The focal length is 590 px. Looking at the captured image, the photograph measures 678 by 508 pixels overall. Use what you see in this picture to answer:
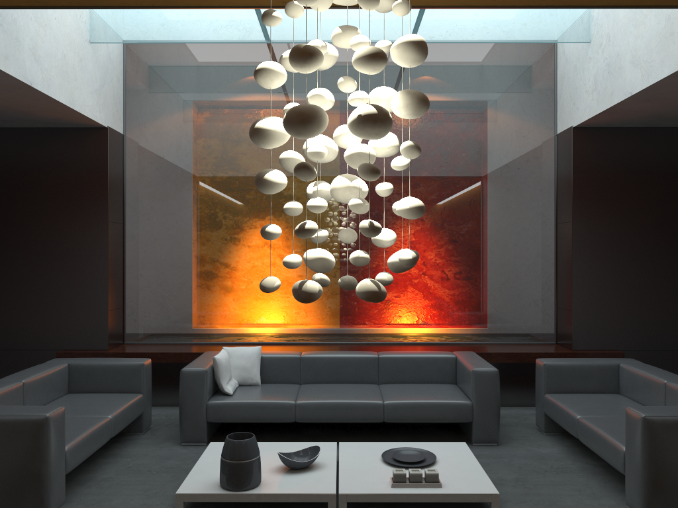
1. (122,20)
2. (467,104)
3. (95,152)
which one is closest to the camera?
(122,20)

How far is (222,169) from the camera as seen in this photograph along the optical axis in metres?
6.77

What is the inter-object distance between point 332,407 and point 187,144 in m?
3.55

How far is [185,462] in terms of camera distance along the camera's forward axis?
461 cm

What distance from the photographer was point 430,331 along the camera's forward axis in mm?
6768

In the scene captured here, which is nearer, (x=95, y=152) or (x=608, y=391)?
(x=608, y=391)

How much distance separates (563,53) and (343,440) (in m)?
4.82

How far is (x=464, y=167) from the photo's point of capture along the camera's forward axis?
266 inches

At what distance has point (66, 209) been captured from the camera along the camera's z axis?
6.30 meters

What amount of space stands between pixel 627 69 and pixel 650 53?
38 cm

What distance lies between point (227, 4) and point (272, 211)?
145 inches

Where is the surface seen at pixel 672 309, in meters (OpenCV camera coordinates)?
(3.57, 0.60, 6.28)

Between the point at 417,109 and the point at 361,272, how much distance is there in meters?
4.73

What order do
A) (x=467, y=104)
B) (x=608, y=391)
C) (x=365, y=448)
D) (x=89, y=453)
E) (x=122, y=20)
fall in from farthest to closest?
(x=467, y=104) → (x=122, y=20) → (x=608, y=391) → (x=365, y=448) → (x=89, y=453)

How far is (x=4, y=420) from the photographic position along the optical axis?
3.56m

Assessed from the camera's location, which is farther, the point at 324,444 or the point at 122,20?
the point at 122,20

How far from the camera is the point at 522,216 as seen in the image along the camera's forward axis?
6765 millimetres

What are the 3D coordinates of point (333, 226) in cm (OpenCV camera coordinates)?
(-6, -32, 677)

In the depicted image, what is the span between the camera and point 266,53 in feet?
22.2

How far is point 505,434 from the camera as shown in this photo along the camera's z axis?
17.4ft

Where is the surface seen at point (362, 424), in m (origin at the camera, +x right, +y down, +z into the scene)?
(0.23, 1.64, 5.65)

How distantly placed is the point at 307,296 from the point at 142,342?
211 inches

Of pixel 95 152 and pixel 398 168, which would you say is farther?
pixel 95 152
